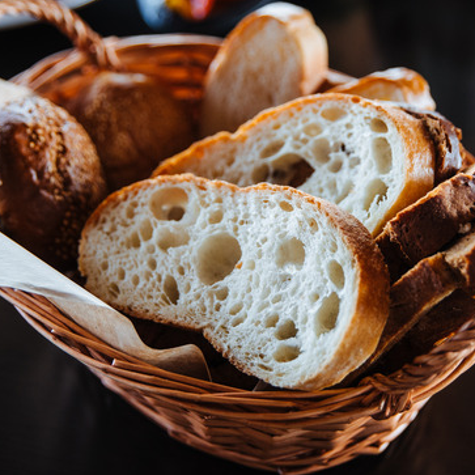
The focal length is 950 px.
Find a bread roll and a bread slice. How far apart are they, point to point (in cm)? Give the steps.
Bread roll: at (38, 174), depth ≈ 44.4 cm
Bread slice: at (242, 272), depth ≈ 40.4 cm
Gap across the image ≈ 10.8 cm
Depth gap = 44.4 − 40.4 = 4.0 cm
Straight-line distance = √(gap across the image² + depth gap²) = √(10.8² + 4.0²) = 11.5 cm
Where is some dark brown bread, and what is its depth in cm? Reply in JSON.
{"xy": [452, 272], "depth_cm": 35.7}
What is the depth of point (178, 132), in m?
0.51
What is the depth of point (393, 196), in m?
0.41
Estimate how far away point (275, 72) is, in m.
0.50
